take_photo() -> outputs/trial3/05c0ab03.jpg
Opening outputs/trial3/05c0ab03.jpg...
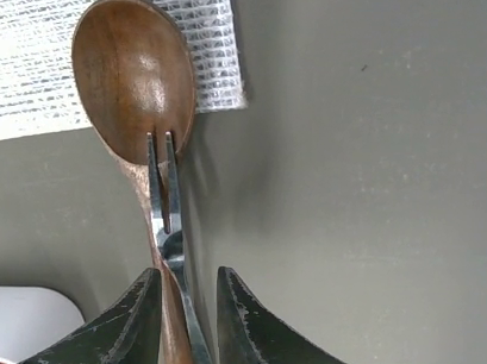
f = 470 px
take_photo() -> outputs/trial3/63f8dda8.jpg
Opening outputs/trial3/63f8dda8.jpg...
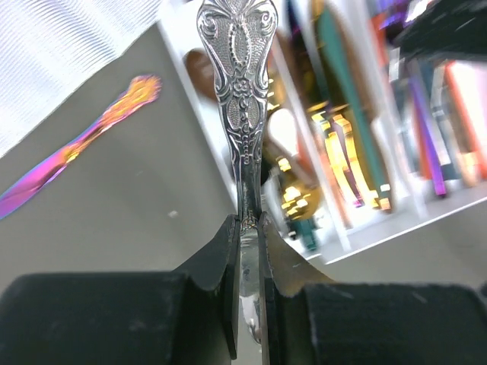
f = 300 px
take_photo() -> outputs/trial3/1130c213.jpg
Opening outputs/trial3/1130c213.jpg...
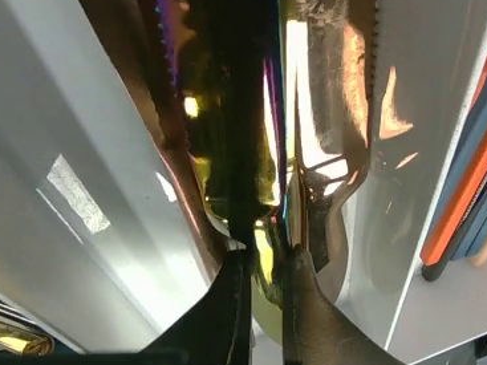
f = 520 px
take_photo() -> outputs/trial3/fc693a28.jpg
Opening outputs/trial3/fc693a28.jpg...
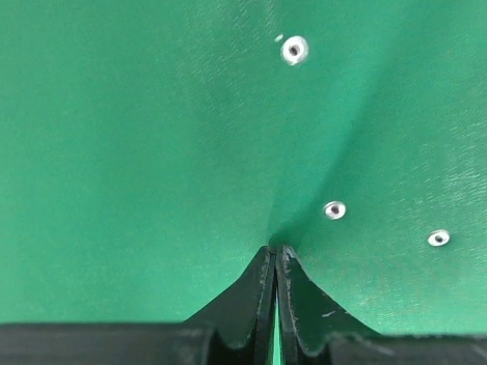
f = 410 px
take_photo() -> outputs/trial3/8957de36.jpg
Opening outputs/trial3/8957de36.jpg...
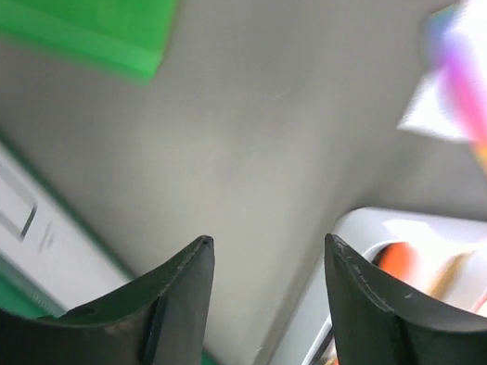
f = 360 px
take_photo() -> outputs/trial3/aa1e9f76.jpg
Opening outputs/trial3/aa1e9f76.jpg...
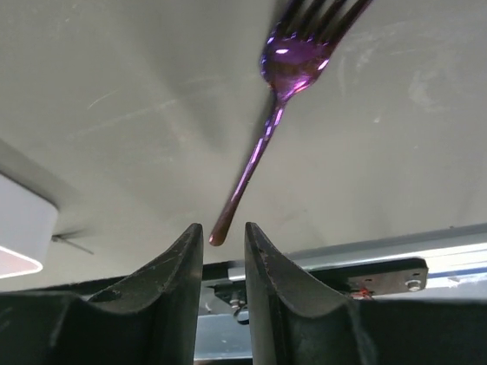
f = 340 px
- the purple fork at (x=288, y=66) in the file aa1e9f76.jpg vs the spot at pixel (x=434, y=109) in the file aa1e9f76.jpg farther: the spot at pixel (x=434, y=109) in the file aa1e9f76.jpg
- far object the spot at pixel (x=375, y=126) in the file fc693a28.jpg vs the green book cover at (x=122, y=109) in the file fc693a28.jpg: the green book cover at (x=122, y=109) in the file fc693a28.jpg
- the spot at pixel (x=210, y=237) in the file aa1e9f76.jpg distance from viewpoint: 10.0 inches
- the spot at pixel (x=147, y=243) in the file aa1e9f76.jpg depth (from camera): 10.3 inches
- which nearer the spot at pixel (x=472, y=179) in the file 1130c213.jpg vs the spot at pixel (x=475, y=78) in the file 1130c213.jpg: the spot at pixel (x=475, y=78) in the file 1130c213.jpg
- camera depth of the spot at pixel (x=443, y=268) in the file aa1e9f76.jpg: 12.4 inches
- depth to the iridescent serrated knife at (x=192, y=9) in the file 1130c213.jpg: 3.2 inches
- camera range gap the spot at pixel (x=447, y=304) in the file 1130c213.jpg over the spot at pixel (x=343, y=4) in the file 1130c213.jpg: 5.5 inches
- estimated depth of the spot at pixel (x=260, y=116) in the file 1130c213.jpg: 3.9 inches
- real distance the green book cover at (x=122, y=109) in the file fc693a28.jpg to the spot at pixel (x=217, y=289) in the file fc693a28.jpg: 3.2 inches
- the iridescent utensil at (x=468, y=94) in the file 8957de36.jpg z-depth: 8.7 inches
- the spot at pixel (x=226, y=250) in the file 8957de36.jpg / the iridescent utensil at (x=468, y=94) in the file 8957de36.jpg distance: 7.3 inches
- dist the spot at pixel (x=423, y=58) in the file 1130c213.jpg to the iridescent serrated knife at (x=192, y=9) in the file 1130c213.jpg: 1.6 inches
